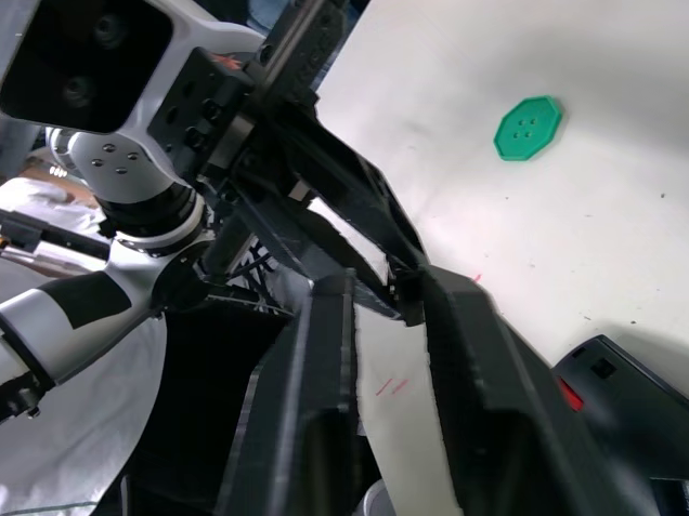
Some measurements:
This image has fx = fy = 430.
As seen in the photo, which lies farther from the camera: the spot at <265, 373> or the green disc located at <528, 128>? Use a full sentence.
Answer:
Looking at the spot at <265, 373> and the green disc located at <528, 128>, the one further back is the green disc located at <528, 128>.
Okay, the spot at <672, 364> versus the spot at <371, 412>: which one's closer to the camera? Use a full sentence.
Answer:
Comparing the spot at <672, 364> and the spot at <371, 412>, the smaller distance from the camera belongs to the spot at <672, 364>.
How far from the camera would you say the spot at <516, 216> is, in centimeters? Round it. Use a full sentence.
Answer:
The spot at <516, 216> lies at roughly 26 cm from the camera.
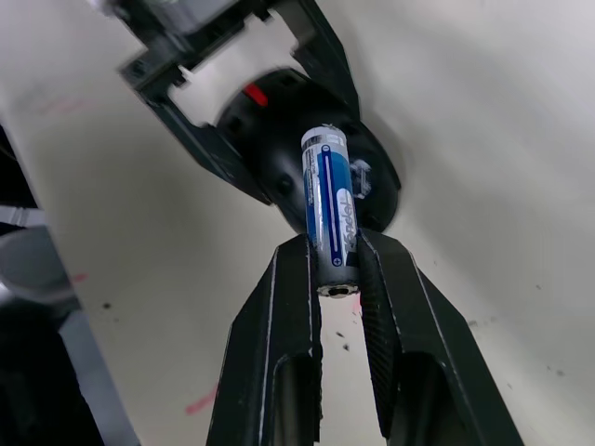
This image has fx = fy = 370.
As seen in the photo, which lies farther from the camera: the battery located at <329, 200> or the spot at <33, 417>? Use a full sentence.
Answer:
Looking at the battery located at <329, 200> and the spot at <33, 417>, the one further back is the spot at <33, 417>.
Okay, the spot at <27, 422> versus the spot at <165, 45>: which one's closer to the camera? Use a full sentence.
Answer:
Comparing the spot at <27, 422> and the spot at <165, 45>, the smaller distance from the camera belongs to the spot at <165, 45>.
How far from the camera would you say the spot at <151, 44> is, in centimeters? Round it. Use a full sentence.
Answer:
The spot at <151, 44> lies at roughly 15 cm from the camera.
